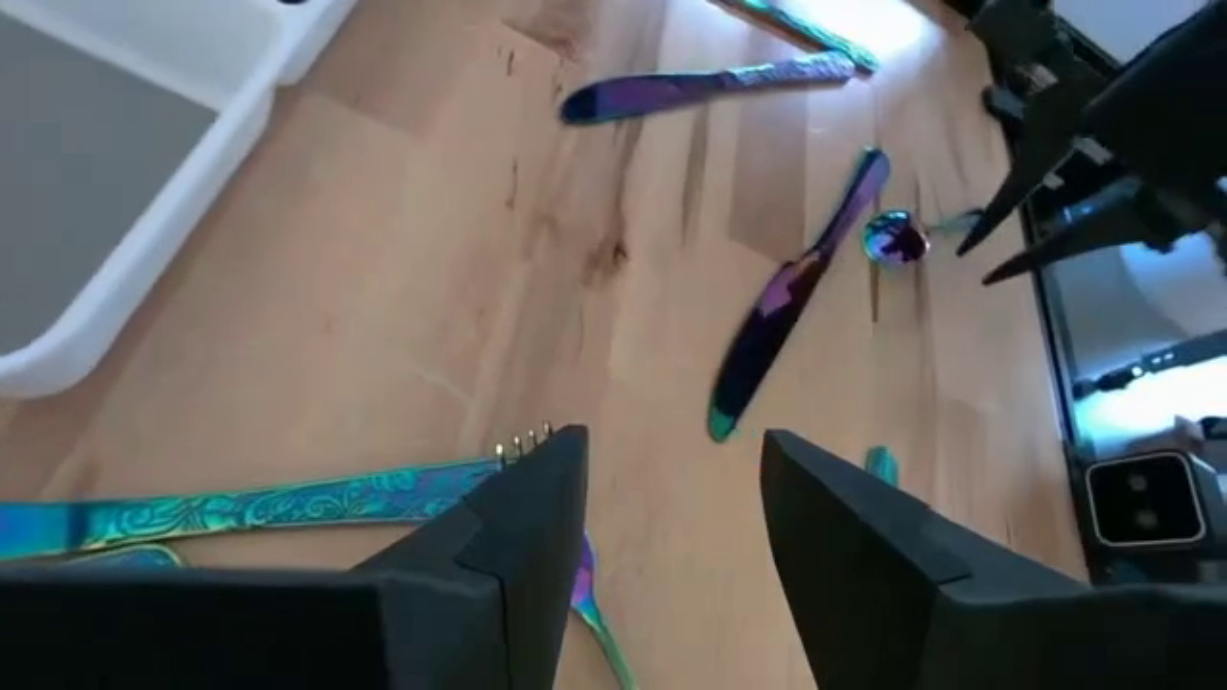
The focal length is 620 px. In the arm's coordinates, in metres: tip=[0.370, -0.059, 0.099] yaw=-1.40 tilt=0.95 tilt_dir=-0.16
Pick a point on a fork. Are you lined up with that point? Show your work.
Fork: at (288, 508)
Where the gripper would land if lowered vertically: (515, 565)
Error right in the picture: about -0.066 m
Error up in the picture: about 0.008 m
Picture right, in the arm's axes = (cos(yaw), sin(yaw)) = (cos(-1.40), sin(-1.40)) = (0.170, -0.985)
Picture up, in the arm's axes = (-sin(yaw), cos(yaw)) = (0.985, 0.170)
Move = error right * picture right + error up * picture up = -0.066 * (0.170, -0.985) + 0.008 * (0.985, 0.170) = (-0.003, 0.066) m
Goal = tip + move = (0.370, -0.059) + (-0.003, 0.066) = (0.367, 0.007) m
Distance to move = sqrt((-0.003)^2 + 0.066^2) = 0.066 m
Lined up (within 0.02 m)? 0.066 >= 0.02, so no
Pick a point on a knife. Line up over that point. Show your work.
Knife: at (790, 305)
Where the gripper would land if lowered vertically: (515, 565)
Error right in the picture: about 0.118 m
Error up in the picture: about 0.124 m
Picture right, in the arm's axes = (cos(yaw), sin(yaw)) = (cos(-1.40), sin(-1.40)) = (0.170, -0.985)
Picture up, in the arm's axes = (-sin(yaw), cos(yaw)) = (0.985, 0.170)
Move = error right * picture right + error up * picture up = 0.118 * (0.170, -0.985) + 0.124 * (0.985, 0.170) = (0.142, -0.095) m
Goal = tip + move = (0.370, -0.059) + (0.142, -0.095) = (0.512, -0.154) m
Distance to move = sqrt(0.142^2 + (-0.095)^2) = 0.171 m
Already lined up (within 0.02 m)? 0.171 >= 0.02, so no
